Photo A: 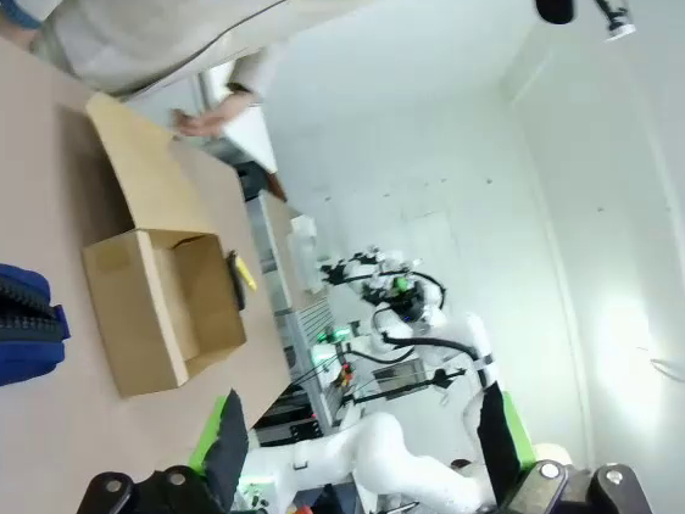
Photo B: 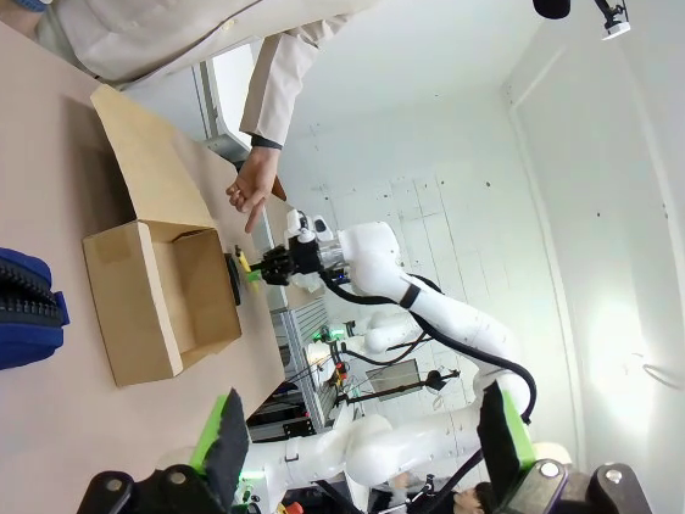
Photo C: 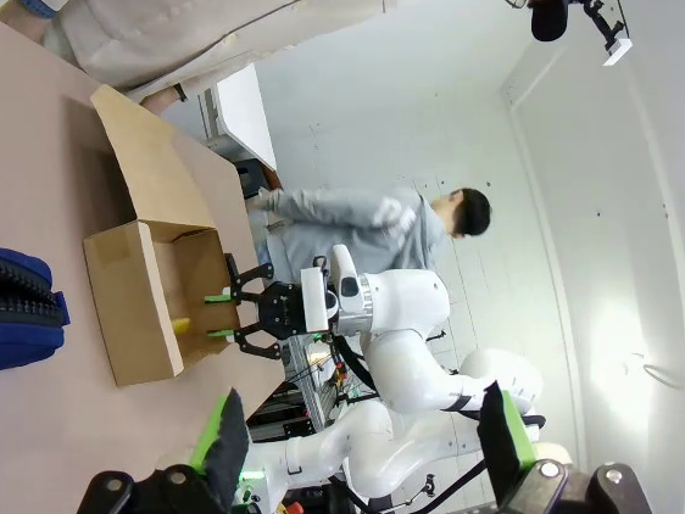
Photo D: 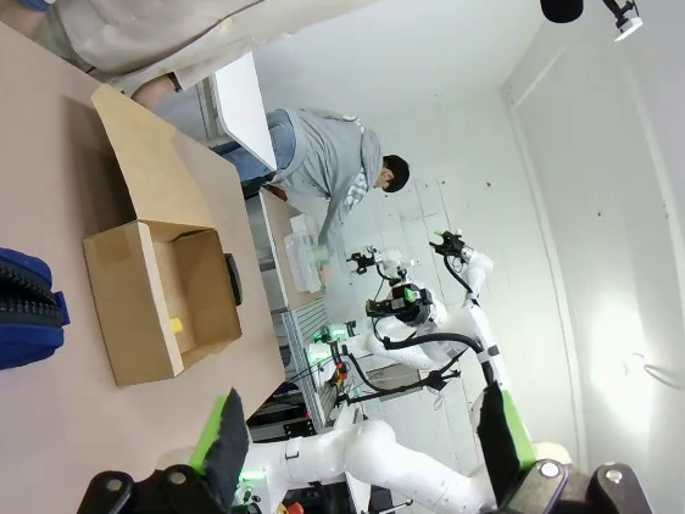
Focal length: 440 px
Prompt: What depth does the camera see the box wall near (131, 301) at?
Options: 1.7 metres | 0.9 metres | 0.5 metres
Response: 0.5 metres

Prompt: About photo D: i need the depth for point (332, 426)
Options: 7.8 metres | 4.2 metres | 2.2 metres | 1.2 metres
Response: 2.2 metres

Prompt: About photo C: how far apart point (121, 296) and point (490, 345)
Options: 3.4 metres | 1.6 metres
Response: 3.4 metres

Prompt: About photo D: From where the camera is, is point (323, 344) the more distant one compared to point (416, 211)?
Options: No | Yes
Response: No

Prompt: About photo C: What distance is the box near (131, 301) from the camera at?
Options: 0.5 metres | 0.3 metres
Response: 0.5 metres

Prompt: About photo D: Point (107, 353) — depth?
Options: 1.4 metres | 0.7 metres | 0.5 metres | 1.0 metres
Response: 0.5 metres

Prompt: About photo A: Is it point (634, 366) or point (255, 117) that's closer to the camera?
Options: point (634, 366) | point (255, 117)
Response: point (255, 117)

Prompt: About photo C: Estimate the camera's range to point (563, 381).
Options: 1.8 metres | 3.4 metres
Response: 3.4 metres

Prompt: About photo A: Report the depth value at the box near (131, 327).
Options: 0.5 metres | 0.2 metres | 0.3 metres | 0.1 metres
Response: 0.5 metres

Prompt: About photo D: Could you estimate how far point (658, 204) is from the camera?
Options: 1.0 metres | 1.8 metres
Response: 1.8 metres

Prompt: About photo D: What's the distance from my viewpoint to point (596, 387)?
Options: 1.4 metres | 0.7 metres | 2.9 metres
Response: 2.9 metres

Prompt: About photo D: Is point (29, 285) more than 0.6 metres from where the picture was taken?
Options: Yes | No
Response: No

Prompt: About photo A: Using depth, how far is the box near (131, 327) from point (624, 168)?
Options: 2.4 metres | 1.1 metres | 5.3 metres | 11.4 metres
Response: 2.4 metres

